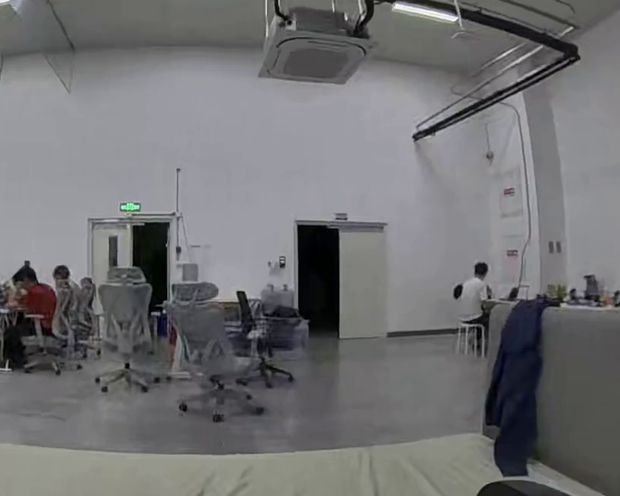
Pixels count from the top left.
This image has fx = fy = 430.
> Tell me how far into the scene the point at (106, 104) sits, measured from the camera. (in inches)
approximately 273 inches
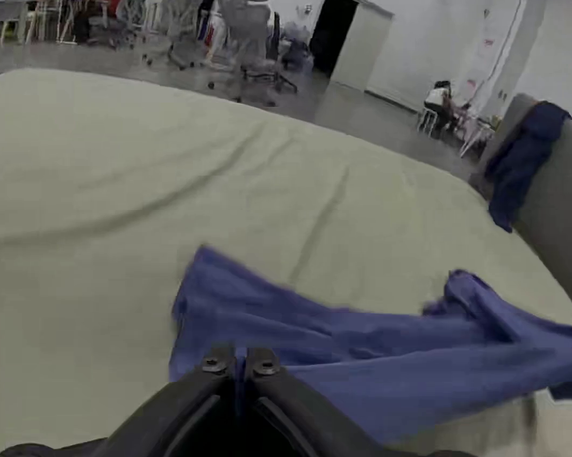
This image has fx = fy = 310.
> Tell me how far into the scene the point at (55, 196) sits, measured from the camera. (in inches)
approximately 14 inches
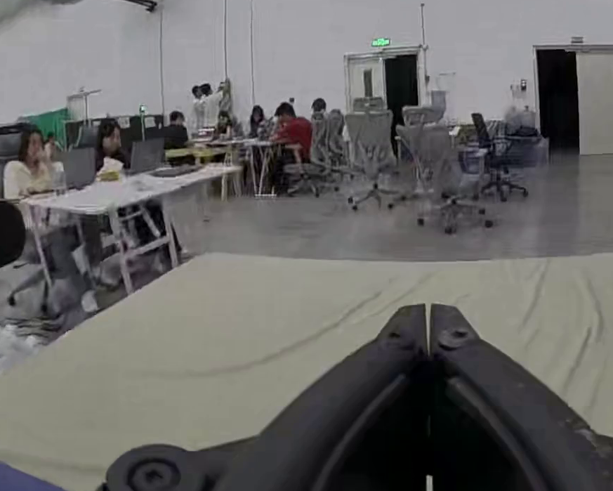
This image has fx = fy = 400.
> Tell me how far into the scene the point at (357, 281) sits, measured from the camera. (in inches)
approximately 56 inches
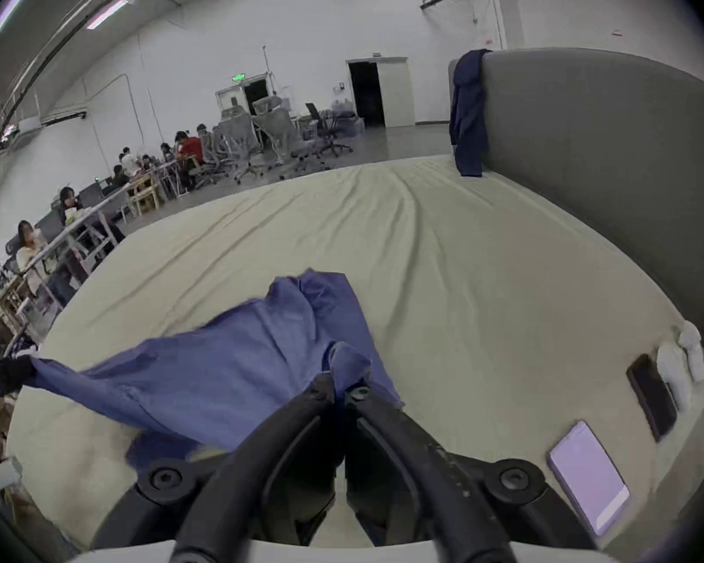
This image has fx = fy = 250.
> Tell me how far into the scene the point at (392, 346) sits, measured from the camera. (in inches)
approximately 13 inches
